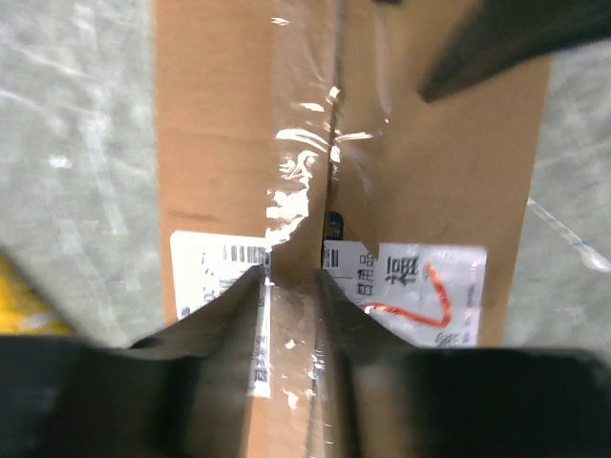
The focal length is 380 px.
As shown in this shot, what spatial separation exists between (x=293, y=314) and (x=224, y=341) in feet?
0.243

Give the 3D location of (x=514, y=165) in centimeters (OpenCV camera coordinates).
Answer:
(7.4, -2.3, 13.1)

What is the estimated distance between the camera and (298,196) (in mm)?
141

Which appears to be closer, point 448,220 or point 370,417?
point 370,417

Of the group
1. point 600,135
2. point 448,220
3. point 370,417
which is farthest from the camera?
point 600,135

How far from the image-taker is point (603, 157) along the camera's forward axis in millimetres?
206

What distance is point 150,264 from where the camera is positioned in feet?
0.913

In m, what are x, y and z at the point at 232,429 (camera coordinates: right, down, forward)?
(-0.017, 0.047, 0.087)

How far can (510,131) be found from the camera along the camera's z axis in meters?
0.128

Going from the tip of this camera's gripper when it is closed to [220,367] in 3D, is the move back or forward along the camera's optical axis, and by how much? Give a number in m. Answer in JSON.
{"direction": "back", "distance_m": 0.075}

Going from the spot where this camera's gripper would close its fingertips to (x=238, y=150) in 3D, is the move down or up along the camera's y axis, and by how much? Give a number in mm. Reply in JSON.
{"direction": "up", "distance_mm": 48}

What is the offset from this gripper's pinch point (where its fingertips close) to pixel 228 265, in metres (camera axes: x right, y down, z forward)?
(-0.025, -0.004, 0.002)

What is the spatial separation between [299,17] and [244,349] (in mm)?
111

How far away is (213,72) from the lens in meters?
0.137

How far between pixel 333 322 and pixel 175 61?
0.368ft

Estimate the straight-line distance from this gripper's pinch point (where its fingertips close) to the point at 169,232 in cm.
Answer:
5.3

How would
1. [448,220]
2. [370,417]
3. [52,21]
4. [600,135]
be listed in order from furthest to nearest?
[52,21], [600,135], [448,220], [370,417]

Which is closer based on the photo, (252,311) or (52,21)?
(252,311)

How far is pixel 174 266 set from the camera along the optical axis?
6.16 inches

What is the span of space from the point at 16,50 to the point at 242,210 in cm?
24.1

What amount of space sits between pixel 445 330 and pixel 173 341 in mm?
109

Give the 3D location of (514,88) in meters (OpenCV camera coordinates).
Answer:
(0.071, -0.048, 0.125)

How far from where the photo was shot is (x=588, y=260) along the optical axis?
220 millimetres

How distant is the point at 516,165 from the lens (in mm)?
130

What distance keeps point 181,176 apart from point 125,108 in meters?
0.144

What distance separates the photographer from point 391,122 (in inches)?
5.16

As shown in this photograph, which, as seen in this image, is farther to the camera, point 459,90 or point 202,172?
point 202,172
